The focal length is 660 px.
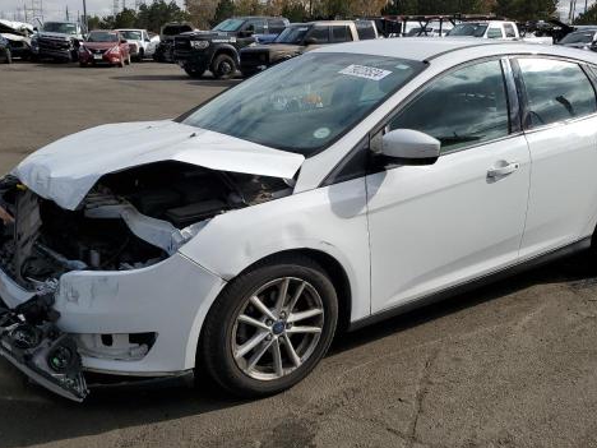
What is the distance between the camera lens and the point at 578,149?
4.16m

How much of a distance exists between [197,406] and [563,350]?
6.74ft

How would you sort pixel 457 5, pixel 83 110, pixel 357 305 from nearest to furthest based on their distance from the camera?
pixel 357 305 → pixel 83 110 → pixel 457 5

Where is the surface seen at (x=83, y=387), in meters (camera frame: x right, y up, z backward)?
(-0.91, -0.69, -2.85)

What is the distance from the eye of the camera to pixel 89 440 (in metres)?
2.99

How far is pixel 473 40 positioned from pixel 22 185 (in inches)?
115

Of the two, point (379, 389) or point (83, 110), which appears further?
point (83, 110)

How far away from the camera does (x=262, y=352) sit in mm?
3192

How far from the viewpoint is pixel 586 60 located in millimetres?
4530

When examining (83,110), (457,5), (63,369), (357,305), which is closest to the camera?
(63,369)

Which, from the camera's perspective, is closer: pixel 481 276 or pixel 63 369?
pixel 63 369

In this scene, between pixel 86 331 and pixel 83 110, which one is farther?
pixel 83 110

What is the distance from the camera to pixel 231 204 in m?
3.15

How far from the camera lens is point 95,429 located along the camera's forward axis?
307 cm

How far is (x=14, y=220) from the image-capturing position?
148 inches

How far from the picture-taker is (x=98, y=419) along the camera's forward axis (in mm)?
3152

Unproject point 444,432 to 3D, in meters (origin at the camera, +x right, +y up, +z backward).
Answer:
(0.66, -0.94, -2.99)

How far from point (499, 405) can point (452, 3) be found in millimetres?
78125

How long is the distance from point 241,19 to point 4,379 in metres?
25.3

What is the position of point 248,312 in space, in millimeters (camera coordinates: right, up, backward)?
(-235, -413, -3132)

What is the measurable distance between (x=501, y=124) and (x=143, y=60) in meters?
35.3

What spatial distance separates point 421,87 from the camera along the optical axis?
11.7ft

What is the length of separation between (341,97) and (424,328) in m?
1.46
